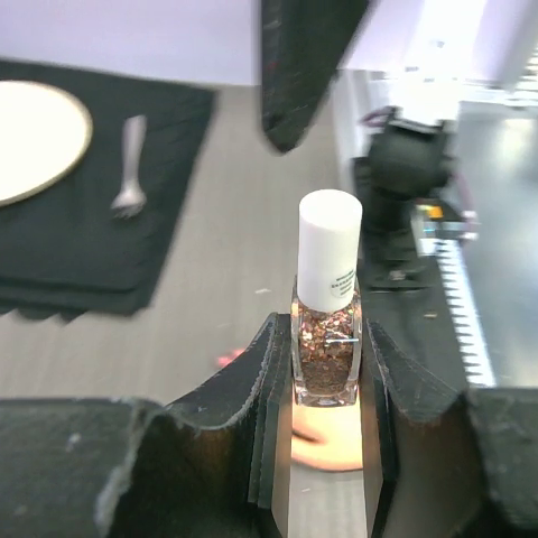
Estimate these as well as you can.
### How wide should I open the fingers to get around the small glitter nail polish bottle?
Options: 3.5 cm | 1.8 cm | 6.6 cm | 12.5 cm
1.8 cm

### How far does the camera sit from the small glitter nail polish bottle?
Options: 6.4 cm | 11.8 cm
11.8 cm

